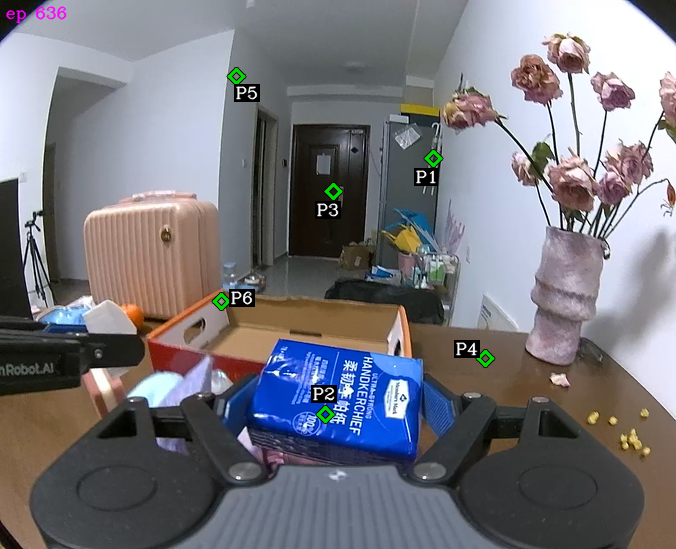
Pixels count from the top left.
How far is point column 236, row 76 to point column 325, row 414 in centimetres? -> 333
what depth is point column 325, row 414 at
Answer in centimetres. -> 12
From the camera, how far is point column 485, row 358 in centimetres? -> 50
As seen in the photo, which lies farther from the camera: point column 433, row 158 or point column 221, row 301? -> point column 433, row 158
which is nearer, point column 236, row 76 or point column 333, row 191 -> point column 236, row 76
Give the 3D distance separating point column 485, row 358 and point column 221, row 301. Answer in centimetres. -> 48
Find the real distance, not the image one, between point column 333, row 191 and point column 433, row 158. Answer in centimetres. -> 217
